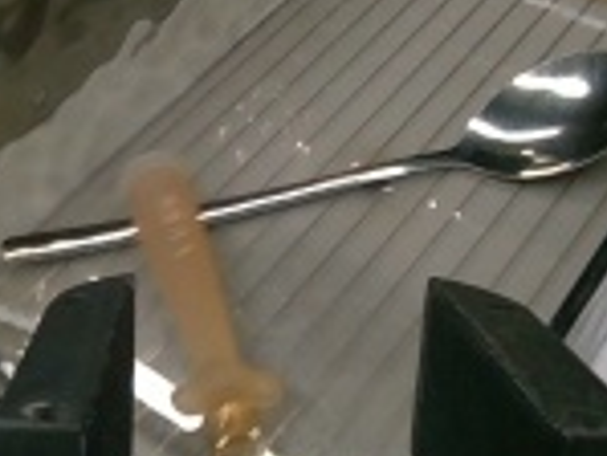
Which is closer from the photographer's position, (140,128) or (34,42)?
(34,42)

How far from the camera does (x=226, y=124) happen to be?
282mm

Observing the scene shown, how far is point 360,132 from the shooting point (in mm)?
277

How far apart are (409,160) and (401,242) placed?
0.03m

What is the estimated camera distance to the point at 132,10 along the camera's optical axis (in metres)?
0.26

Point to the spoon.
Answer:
(556, 116)

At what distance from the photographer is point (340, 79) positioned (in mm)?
293

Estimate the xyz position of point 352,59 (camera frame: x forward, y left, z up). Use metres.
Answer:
(0.300, -0.015, 0.055)

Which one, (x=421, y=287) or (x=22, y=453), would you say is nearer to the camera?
(x=22, y=453)

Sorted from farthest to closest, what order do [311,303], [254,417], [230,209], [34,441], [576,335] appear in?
[230,209] > [311,303] > [254,417] > [576,335] > [34,441]

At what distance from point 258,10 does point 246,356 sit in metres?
0.14

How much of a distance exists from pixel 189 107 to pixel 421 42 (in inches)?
3.14

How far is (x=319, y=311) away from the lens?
9.18 inches

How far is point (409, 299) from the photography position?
23.5 cm

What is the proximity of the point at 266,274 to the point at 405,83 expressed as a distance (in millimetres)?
87

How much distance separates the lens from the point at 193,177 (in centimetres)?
26.7

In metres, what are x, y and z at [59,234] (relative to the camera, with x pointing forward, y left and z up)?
(0.250, 0.071, -0.002)

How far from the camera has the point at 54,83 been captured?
0.24 meters
